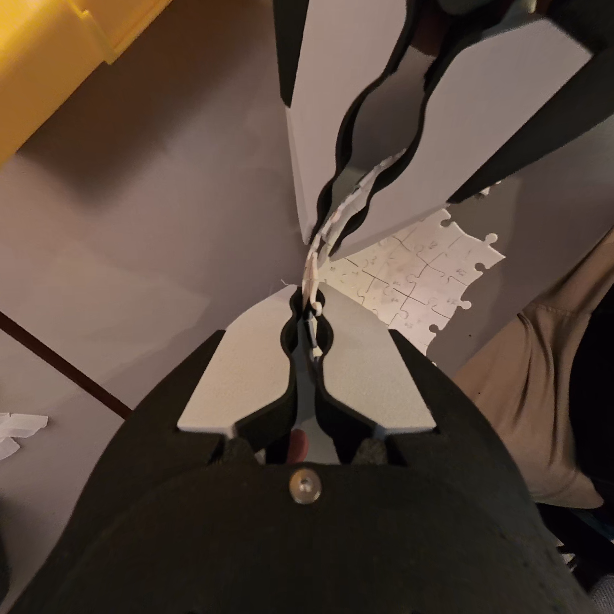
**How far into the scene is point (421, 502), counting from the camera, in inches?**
1.8 in

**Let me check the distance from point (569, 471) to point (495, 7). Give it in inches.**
17.9 in

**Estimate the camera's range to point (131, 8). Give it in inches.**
3.6 in

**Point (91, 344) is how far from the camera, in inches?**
5.4 in

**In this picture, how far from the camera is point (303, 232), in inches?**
5.0 in

